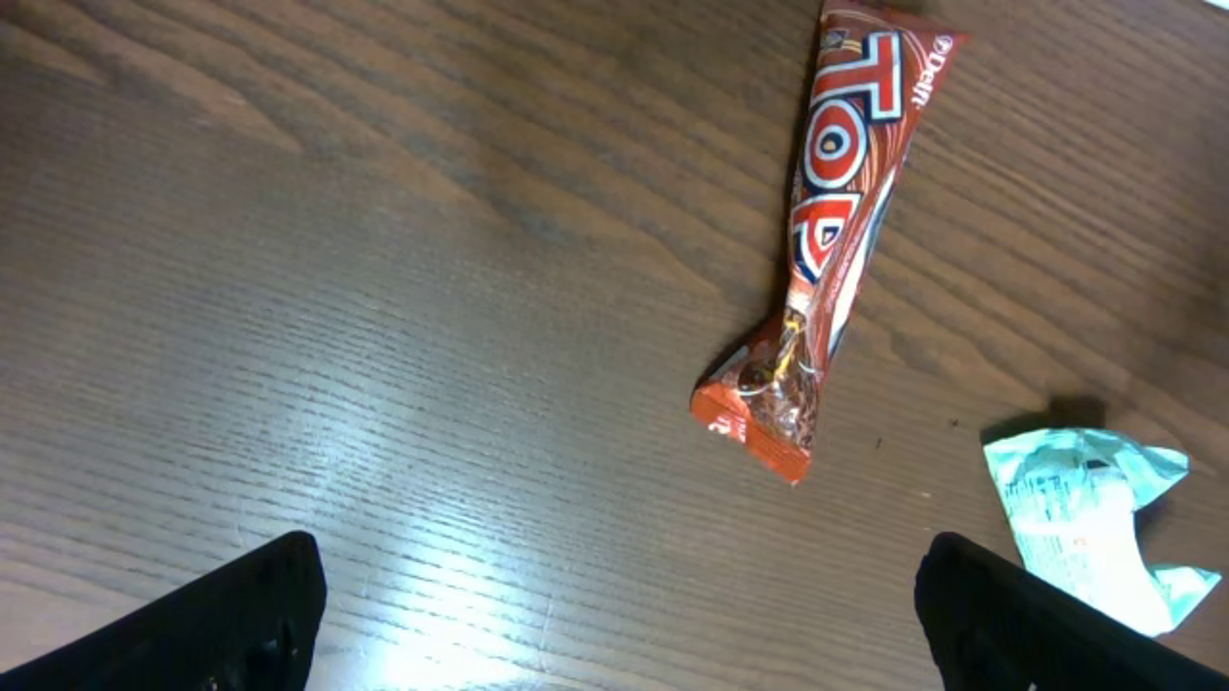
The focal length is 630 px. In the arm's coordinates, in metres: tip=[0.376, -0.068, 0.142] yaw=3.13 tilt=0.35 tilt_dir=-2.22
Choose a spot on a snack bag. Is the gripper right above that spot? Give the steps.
Snack bag: at (886, 54)
Spot straight below the gripper: (532, 365)
Gap right in the picture ≈ 0.120 m
Gap up in the picture ≈ 0.114 m
Picture right, in the arm's axes = (cos(yaw), sin(yaw)) = (cos(3.13), sin(3.13)) = (-1.000, 0.012)
Picture up, in the arm's axes = (-sin(yaw), cos(yaw)) = (-0.012, -1.000)
Move = gap right · picture right + gap up · picture up = 0.120 · (-1.000, 0.012) + 0.114 · (-0.012, -1.000) = (-0.121, -0.113) m
New position = tip + move = (0.376, -0.068) + (-0.121, -0.113) = (0.255, -0.181) m
Length of the move = √((-0.121)² + (-0.113)²) = 0.166 m
Lined up (within 0.02 m)? 0.166 ≥ 0.02, so no
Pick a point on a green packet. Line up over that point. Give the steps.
Green packet: at (1078, 476)
Spot straight below the gripper: (532, 365)
Gap right in the picture ≈ 0.226 m
Gap up in the picture ≈ -0.046 m
Picture right, in the arm's axes = (cos(yaw), sin(yaw)) = (cos(3.13), sin(3.13)) = (-1.000, 0.012)
Picture up, in the arm's axes = (-sin(yaw), cos(yaw)) = (-0.012, -1.000)
Move = gap right · picture right + gap up · picture up = 0.226 · (-1.000, 0.012) + (-0.046) · (-0.012, -1.000) = (-0.225, 0.049) m
New position = tip + move = (0.376, -0.068) + (-0.225, 0.049) = (0.151, -0.019) m
Length of the move = √((-0.225)² + 0.049²) = 0.230 m
Already lined up (within 0.02 m)? 0.230 ≥ 0.02, so no
